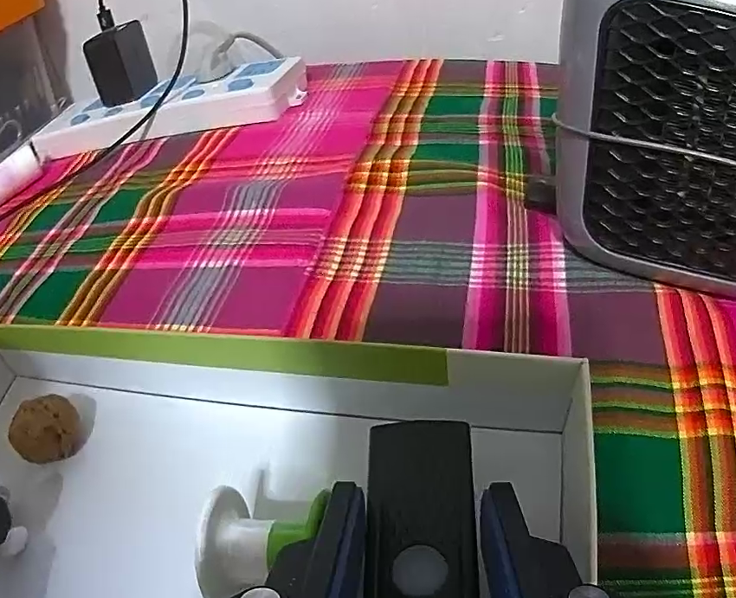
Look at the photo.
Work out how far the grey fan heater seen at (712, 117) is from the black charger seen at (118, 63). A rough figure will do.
41cm.

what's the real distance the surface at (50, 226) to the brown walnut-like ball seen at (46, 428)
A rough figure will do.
21cm.

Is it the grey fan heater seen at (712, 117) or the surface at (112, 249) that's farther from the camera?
The surface at (112, 249).

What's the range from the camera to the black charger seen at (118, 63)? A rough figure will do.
37cm.

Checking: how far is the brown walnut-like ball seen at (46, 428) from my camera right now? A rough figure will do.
16cm.

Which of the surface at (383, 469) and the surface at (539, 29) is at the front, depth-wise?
The surface at (383, 469).

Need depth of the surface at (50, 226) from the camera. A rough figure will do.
31cm.

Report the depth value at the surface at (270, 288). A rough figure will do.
22cm.

